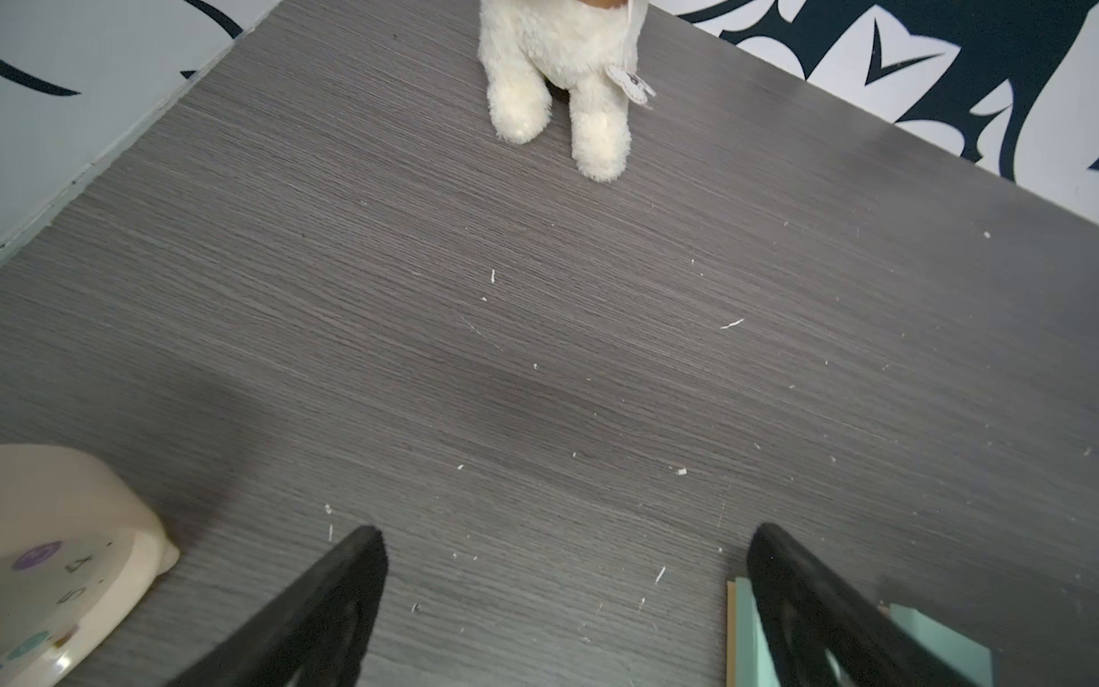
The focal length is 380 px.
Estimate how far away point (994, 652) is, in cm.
25.0
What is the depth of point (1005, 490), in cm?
30.0
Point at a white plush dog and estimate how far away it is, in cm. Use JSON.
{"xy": [566, 41], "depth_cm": 24.9}
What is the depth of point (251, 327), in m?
0.23
